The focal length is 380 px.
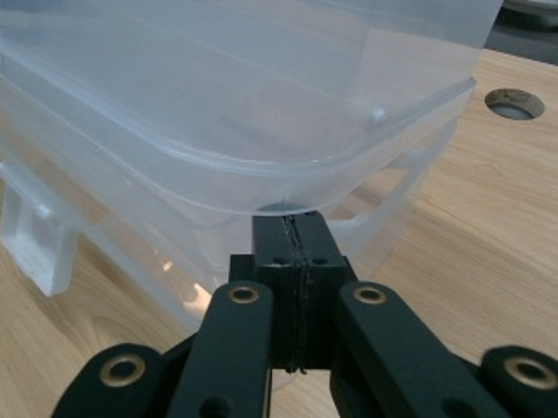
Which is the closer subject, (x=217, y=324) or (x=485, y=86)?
(x=217, y=324)

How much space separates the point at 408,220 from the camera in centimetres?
28.8

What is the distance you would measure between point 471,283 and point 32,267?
27.5cm

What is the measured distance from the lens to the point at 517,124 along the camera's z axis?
1.174ft

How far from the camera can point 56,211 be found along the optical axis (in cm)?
18.2

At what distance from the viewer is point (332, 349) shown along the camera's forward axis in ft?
0.27

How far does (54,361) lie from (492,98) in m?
0.43

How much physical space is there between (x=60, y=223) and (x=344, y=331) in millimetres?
167

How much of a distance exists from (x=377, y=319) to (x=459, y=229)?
247 millimetres

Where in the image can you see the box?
(232, 96)

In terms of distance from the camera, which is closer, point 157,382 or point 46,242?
point 157,382

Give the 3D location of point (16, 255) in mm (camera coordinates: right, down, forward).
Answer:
(-161, 28, 221)

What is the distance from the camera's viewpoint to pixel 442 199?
305 millimetres

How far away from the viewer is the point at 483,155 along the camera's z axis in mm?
333

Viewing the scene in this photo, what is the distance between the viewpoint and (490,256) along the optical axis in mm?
270

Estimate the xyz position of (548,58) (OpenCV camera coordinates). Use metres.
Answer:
(0.983, -0.553, 1.453)

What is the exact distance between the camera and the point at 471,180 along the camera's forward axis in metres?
0.32

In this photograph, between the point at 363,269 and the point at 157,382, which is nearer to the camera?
the point at 157,382
